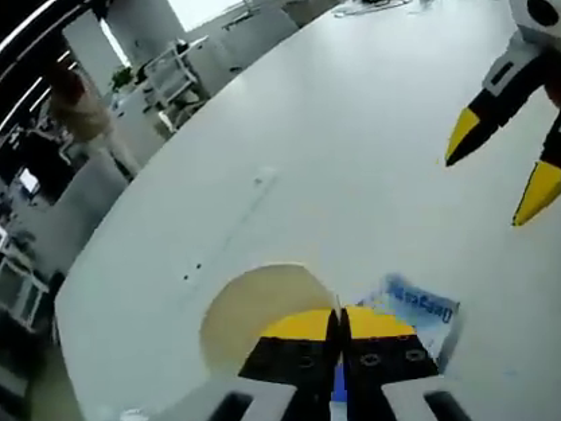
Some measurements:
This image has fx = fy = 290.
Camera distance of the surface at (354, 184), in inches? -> 17 inches.
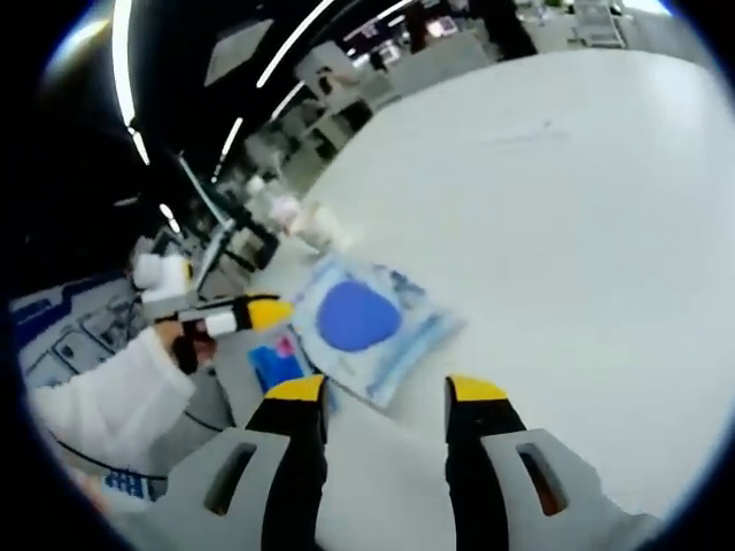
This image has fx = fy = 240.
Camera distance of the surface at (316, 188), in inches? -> 28 inches.
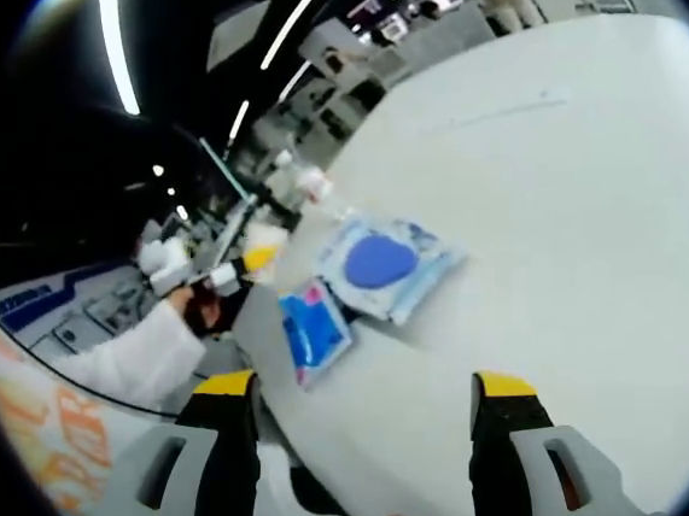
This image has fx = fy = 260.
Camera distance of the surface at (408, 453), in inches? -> 6 inches.
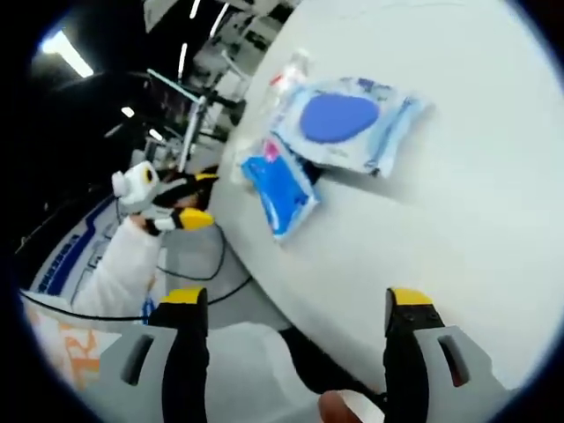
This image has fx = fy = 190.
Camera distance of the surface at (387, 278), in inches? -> 5 inches.
